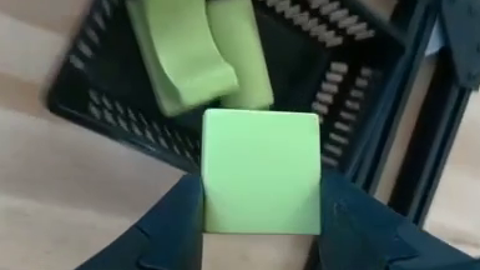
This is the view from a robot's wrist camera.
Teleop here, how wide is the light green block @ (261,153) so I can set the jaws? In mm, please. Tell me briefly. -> Just about 29mm.
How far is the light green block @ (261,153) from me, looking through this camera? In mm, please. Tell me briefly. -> Looks like 100mm.
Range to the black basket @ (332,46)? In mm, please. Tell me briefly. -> 250mm from the camera.
